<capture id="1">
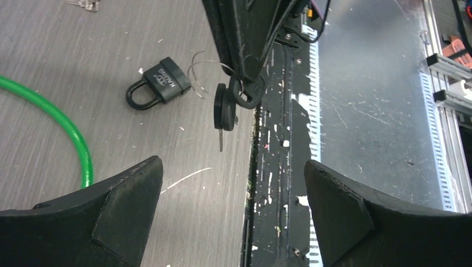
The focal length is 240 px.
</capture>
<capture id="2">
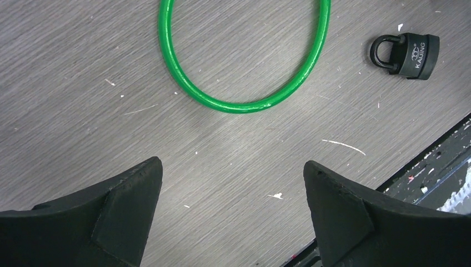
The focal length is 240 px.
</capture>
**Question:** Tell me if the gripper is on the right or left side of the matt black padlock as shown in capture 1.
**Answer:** Right.

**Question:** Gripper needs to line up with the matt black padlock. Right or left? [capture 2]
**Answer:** Right.

